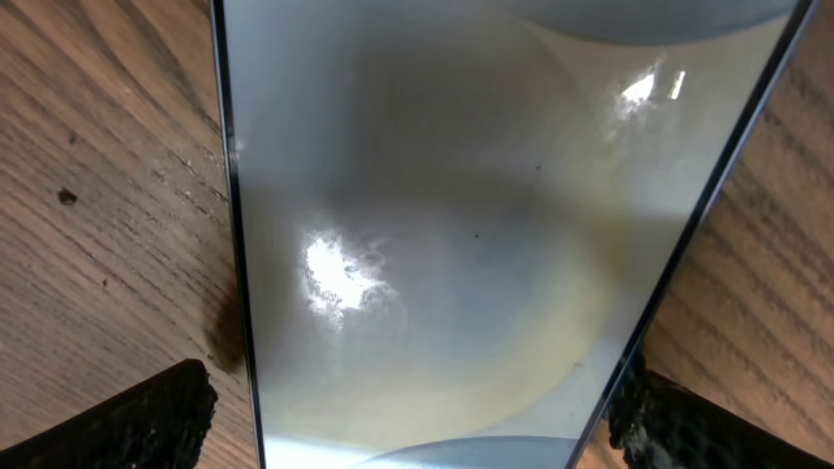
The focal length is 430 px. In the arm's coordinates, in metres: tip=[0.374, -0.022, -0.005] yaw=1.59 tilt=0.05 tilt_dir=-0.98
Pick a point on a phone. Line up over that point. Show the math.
Phone: pixel (482, 145)
Where the gripper would land: (413, 384)
Offset right in the image ≈ 0.011 m
Offset up in the image ≈ 0.056 m
Image right, in the arm's axes = (cos(yaw), sin(yaw)) = (cos(1.59), sin(1.59)) = (-0.019, 1.000)
Image up, in the arm's axes = (-sin(yaw), cos(yaw)) = (-1.000, -0.019)
Move = offset right × image right + offset up × image up = 0.011 × (-0.019, 1.000) + 0.056 × (-1.000, -0.019) = (-0.056, 0.010) m
New position = tip + move = (0.374, -0.022) + (-0.056, 0.010) = (0.318, -0.012) m
Length of the move = √((-0.056)² + 0.010²) = 0.057 m
Lined up already (within 0.02 m)? 0.057 ≥ 0.02, so no
